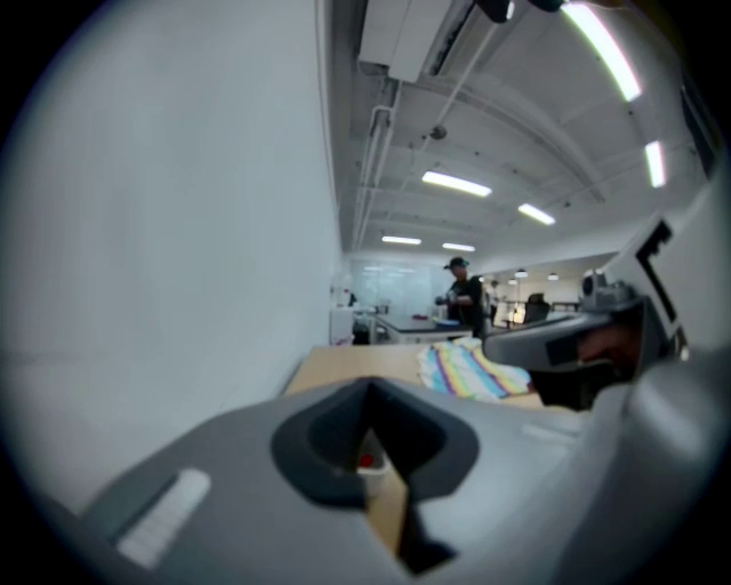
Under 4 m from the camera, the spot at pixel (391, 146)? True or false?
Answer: true
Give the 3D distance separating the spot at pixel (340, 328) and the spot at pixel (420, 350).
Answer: 1.39 m or so.
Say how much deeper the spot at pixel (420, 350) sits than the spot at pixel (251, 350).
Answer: 0.44 m more distance.
